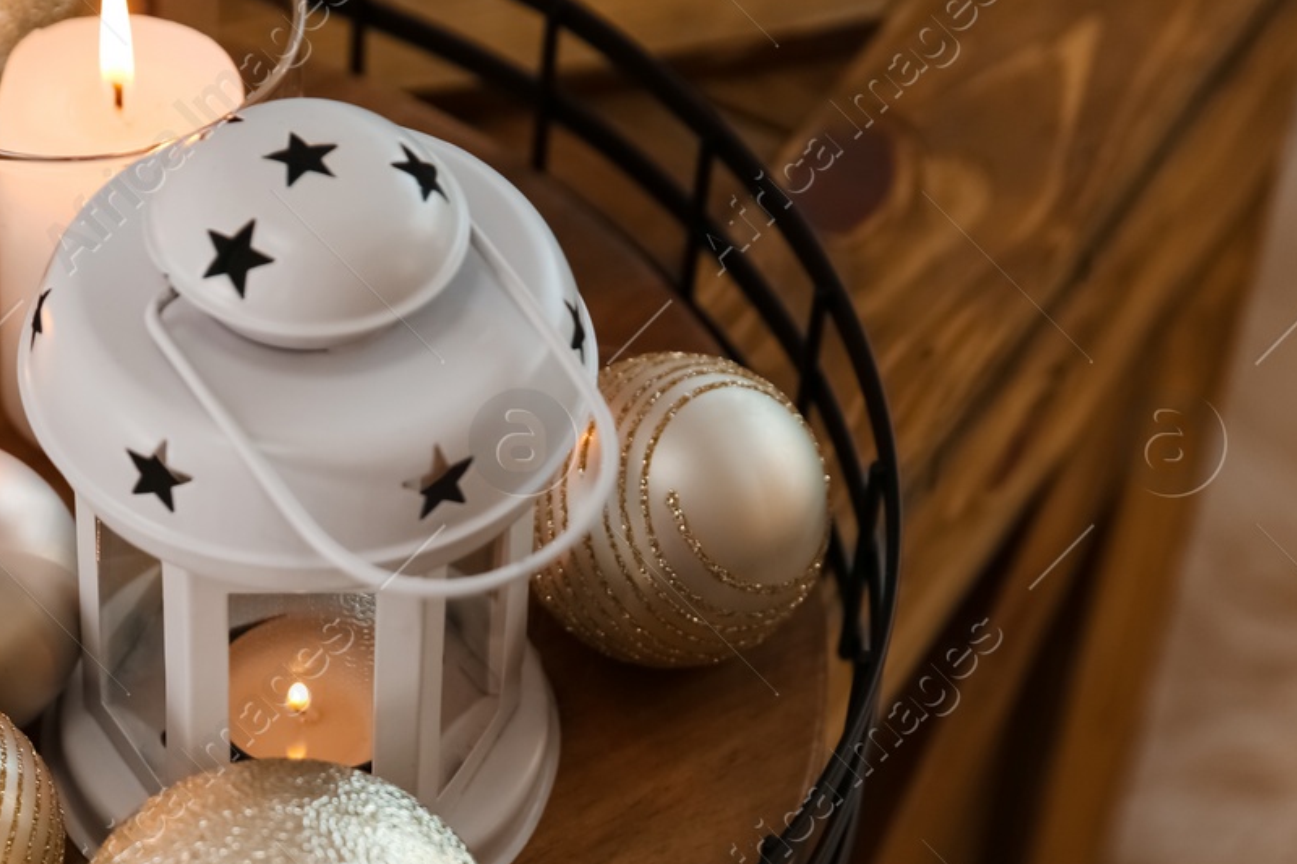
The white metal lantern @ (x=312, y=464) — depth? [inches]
26.5

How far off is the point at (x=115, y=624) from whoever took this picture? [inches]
30.4

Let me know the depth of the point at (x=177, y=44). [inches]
31.9

